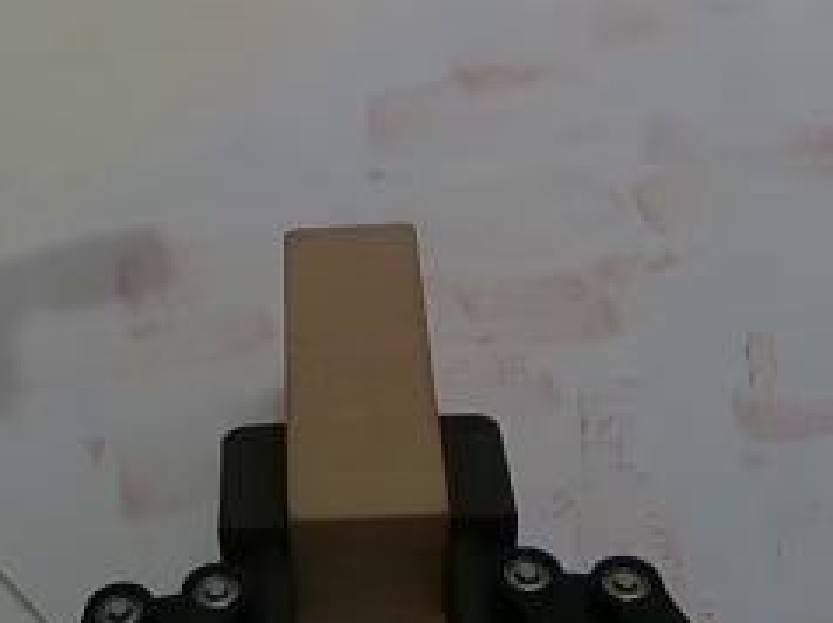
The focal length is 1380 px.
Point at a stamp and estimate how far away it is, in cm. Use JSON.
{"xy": [358, 390], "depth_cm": 16.7}
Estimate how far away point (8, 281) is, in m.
0.215
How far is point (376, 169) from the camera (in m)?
0.237
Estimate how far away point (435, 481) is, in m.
0.159
